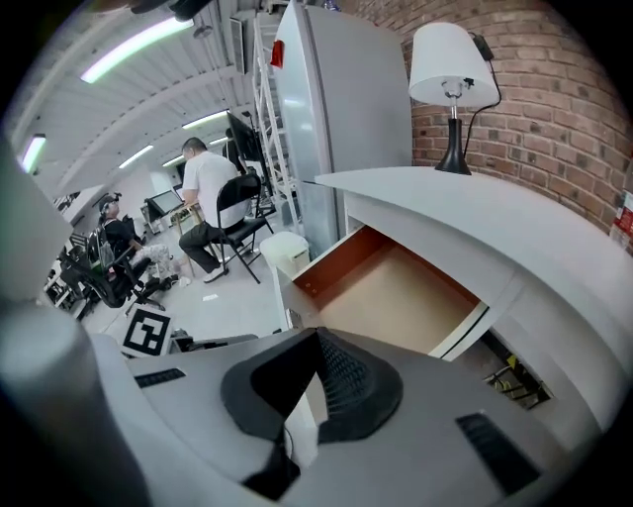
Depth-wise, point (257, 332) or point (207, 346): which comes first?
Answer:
Point (207, 346) is in front.
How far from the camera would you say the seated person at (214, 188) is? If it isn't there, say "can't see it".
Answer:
Its depth is about 84.6 centimeters.
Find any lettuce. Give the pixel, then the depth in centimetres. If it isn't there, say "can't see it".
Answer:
can't see it
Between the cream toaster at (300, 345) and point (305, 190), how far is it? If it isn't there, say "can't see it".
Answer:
can't see it
